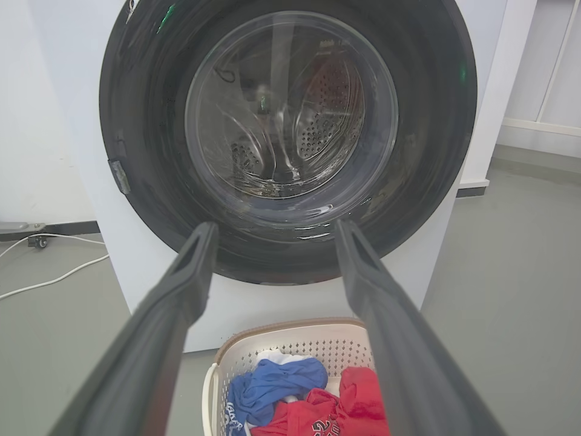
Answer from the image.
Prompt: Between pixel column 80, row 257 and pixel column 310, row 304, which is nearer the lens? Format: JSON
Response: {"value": "pixel column 310, row 304"}

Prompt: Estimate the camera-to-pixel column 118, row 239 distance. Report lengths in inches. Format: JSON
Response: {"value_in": 18.5}

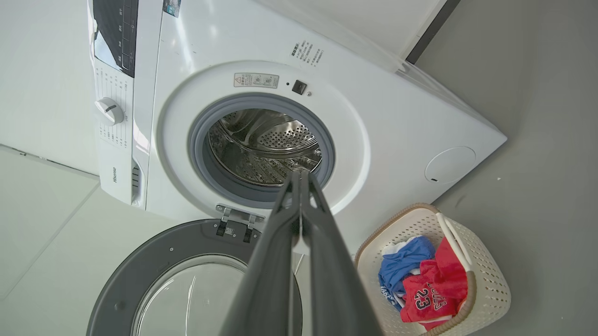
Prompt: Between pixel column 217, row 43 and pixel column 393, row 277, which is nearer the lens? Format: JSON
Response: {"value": "pixel column 217, row 43"}

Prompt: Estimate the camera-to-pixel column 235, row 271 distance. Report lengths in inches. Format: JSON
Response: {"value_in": 22.8}

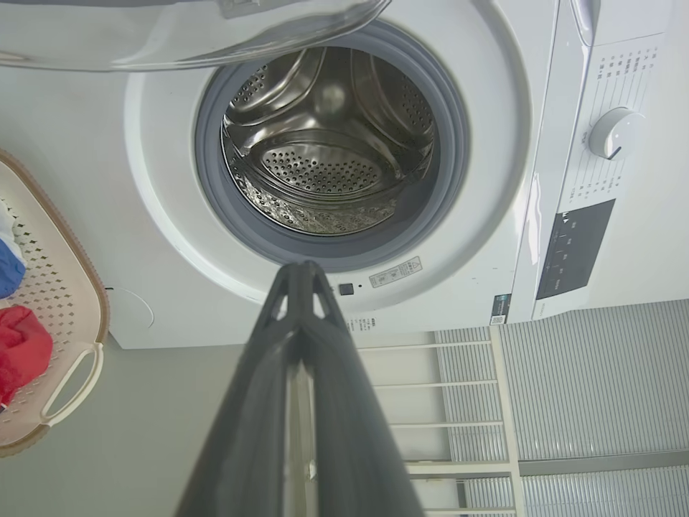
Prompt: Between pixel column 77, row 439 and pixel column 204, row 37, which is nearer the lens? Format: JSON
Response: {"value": "pixel column 204, row 37"}

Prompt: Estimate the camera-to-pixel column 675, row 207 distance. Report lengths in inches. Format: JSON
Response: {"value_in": 20.4}

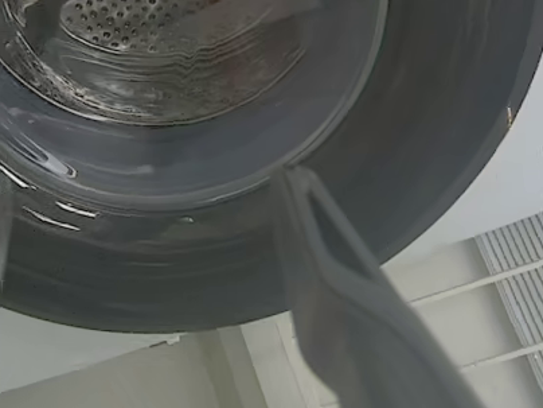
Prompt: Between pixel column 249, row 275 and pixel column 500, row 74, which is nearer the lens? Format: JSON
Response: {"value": "pixel column 500, row 74"}

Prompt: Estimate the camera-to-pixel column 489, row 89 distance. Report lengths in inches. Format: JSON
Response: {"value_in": 17.3}

